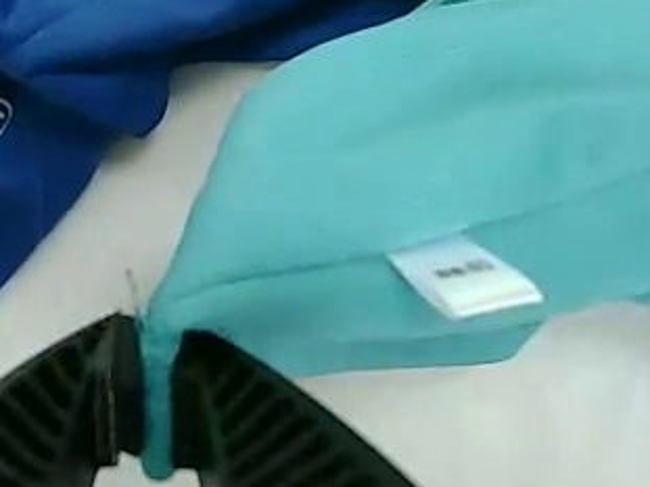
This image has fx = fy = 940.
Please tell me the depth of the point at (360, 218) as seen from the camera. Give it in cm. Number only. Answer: 14.5
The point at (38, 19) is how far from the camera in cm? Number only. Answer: 23.2
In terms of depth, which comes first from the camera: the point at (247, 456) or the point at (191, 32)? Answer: point at (247, 456)
